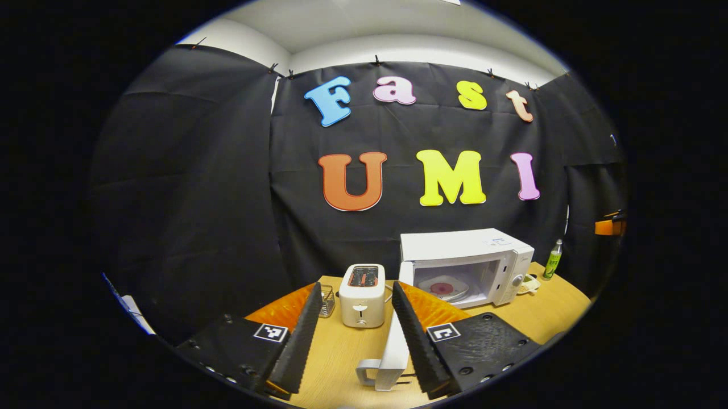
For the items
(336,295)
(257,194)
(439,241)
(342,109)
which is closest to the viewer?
(439,241)

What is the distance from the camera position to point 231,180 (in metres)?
0.60

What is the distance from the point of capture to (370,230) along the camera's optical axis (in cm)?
77.7

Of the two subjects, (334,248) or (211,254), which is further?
(334,248)

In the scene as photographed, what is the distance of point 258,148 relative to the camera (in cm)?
69.9

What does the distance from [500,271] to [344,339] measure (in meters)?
0.48

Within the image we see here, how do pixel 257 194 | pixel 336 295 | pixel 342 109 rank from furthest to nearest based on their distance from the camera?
pixel 342 109 → pixel 257 194 → pixel 336 295

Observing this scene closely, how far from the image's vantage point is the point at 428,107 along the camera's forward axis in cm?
73.8

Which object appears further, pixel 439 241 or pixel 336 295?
pixel 336 295

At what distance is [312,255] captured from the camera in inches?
32.17

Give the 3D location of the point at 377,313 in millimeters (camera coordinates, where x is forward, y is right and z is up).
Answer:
(397, 39, -311)

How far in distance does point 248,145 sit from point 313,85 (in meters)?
0.53

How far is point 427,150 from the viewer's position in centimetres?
75.8

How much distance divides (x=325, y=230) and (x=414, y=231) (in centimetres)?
39.6

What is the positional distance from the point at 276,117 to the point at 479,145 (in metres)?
1.06

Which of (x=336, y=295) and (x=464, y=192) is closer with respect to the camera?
(x=336, y=295)

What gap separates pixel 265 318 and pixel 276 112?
3.418 feet

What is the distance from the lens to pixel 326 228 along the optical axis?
2.584 feet

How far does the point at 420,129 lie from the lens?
0.75m

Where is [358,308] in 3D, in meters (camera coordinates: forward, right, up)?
(0.387, -0.011, -0.285)

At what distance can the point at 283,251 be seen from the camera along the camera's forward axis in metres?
0.79

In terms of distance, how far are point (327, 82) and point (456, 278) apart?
1.22 metres

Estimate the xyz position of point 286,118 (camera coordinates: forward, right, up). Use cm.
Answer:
(77.9, -39.4, 52.6)
